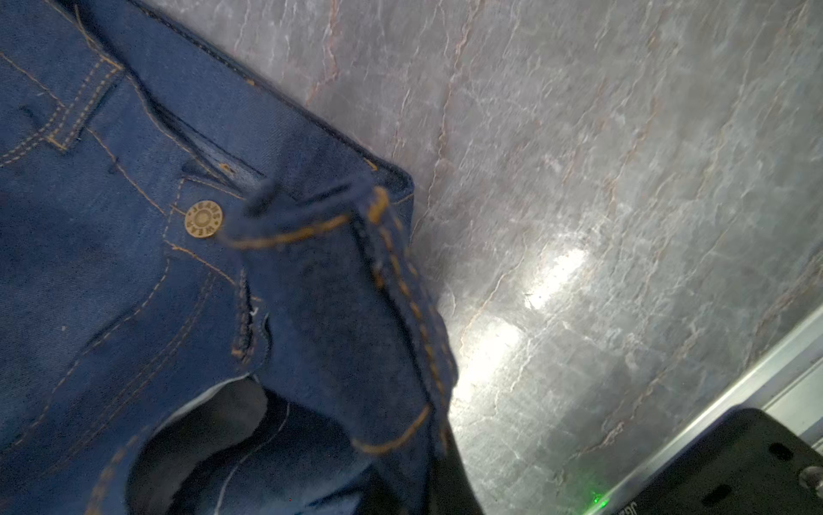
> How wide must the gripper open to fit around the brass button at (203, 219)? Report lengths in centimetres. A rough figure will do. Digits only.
2
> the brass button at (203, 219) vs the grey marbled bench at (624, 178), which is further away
brass button
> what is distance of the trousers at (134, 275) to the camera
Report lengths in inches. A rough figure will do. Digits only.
7
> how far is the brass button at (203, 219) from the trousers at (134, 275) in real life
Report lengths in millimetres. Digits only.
55
